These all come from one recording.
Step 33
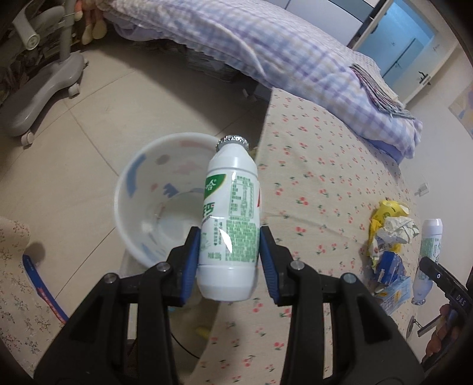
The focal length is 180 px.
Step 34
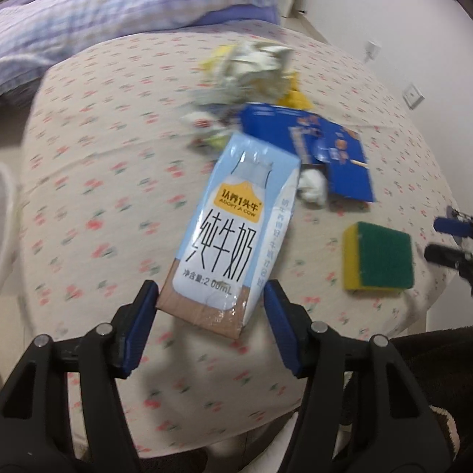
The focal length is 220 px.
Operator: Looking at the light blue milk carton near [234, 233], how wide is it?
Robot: About 5 cm.
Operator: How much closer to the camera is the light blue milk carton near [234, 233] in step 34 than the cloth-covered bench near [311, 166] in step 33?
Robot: 17 cm.
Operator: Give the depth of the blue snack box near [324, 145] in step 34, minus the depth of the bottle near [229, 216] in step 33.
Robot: 8 cm.
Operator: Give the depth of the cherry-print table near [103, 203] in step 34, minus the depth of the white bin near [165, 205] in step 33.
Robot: -19 cm.
